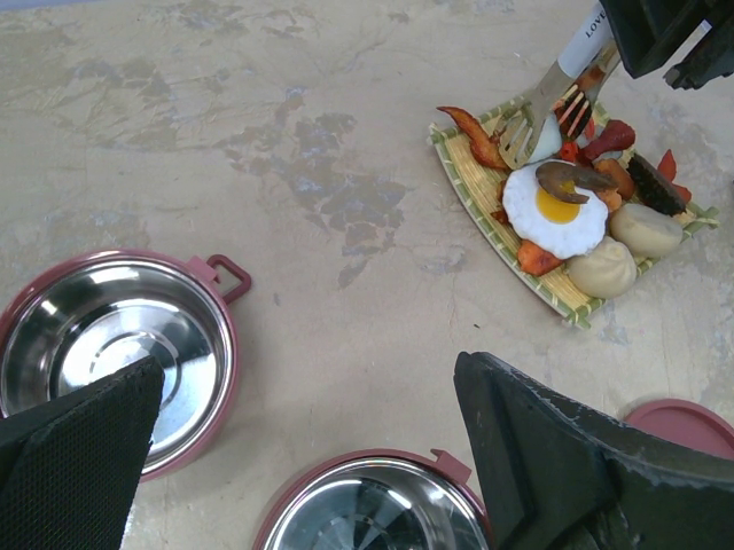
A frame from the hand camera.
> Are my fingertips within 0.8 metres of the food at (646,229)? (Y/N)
Y
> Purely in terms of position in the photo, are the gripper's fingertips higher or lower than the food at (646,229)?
The gripper's fingertips are lower in the photo.
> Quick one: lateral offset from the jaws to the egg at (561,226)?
About 19.1 centimetres to the right.
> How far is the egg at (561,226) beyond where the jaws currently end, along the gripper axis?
Around 22.7 centimetres to go.
